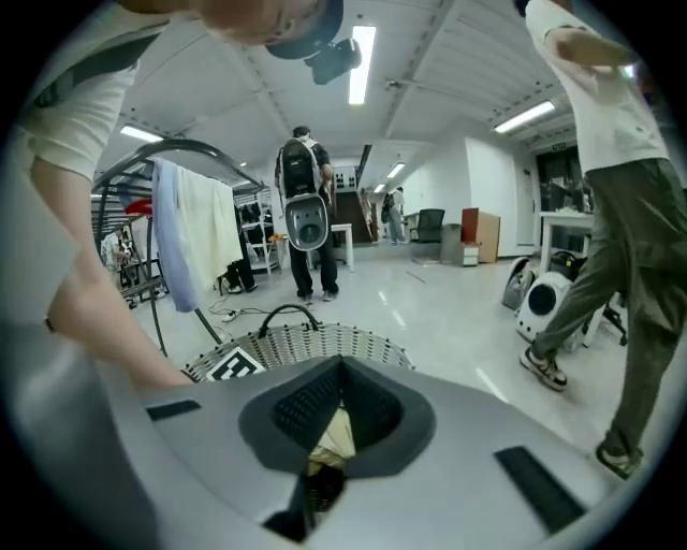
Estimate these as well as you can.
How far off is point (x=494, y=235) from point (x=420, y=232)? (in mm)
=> Approx. 1461 mm.
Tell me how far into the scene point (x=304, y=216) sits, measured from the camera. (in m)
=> Approx. 1.234 m.
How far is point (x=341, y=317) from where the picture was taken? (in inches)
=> Approx. 48.8 in.
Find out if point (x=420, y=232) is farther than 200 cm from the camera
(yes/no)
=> Yes.
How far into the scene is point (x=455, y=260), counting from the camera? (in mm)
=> Approx. 2504 mm.
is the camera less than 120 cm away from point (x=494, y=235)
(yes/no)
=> No.
